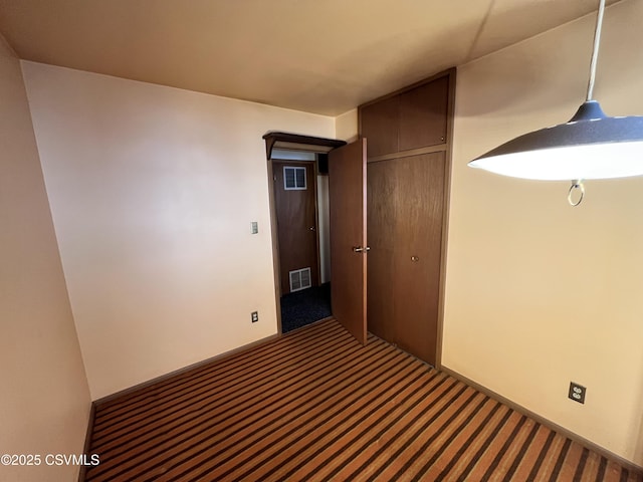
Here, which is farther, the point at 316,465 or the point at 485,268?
the point at 485,268

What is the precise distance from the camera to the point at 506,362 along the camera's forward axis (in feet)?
5.94

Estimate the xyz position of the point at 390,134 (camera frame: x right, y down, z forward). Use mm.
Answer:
(586, -912, 2297)

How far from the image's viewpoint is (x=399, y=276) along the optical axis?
2404 millimetres

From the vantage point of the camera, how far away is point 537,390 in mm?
1691

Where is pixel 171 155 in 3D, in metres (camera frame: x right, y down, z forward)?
(-1.14, -0.65, 2.04)

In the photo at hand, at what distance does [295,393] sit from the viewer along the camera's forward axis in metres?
2.02

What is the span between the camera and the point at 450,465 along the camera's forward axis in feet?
4.78

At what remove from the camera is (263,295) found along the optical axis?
2.64 m

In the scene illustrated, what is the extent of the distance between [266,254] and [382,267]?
1.11 m

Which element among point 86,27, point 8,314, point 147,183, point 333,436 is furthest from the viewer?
point 147,183

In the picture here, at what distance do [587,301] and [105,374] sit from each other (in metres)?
3.12

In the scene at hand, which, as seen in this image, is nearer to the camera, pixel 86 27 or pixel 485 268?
pixel 86 27

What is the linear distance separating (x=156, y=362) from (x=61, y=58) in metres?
2.11

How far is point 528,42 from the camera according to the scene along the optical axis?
1500 mm

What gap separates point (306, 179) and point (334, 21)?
2654mm

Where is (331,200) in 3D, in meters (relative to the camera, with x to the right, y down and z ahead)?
(0.10, -0.43, 2.87)

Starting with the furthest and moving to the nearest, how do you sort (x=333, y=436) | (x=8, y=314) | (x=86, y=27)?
(x=333, y=436) > (x=86, y=27) > (x=8, y=314)

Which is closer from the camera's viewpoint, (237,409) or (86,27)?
(86,27)

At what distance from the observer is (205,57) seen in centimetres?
158

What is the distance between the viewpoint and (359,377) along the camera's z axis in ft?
7.13

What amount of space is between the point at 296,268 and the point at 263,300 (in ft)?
4.67

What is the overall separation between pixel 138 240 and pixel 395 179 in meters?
2.07
